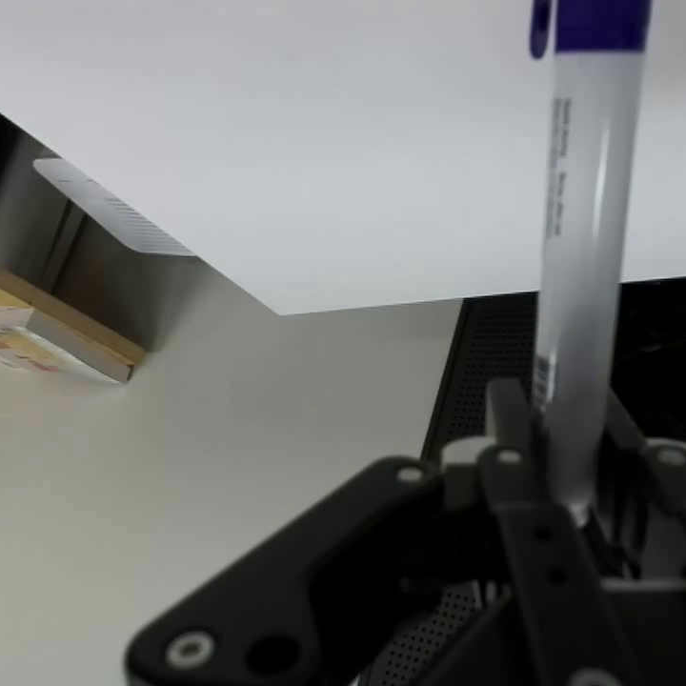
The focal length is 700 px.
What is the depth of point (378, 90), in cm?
37.4
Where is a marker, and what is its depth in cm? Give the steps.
Position in the image: (591, 287)
Edges: (543, 254), (621, 263)
Span in the image = sqrt((621 - 543)^2 + (263 - 254)^2) = 79 px
Actual span: about 1.4 cm
Distance = focal length * actual span / span in the image = 700 * 1.4 / 79 = 12.4 cm
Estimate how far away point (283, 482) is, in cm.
100.1
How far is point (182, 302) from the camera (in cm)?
125.9
